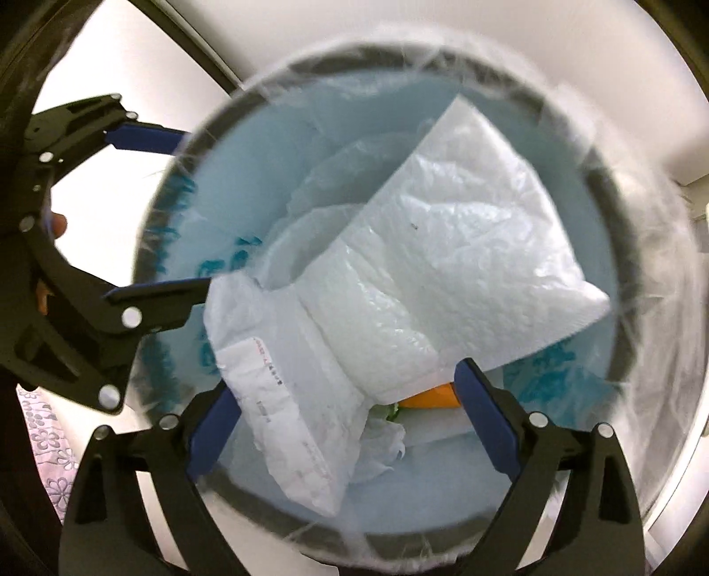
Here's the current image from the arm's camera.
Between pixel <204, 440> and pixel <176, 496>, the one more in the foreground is pixel <176, 496>.
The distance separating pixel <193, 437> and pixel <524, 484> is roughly nine centimetres.
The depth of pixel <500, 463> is seven centimetres.
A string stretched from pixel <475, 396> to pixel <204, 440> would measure nine centimetres.
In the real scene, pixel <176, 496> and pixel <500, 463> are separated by nine centimetres, point to point.
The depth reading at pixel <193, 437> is six centimetres.
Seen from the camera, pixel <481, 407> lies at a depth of eight centimetres.
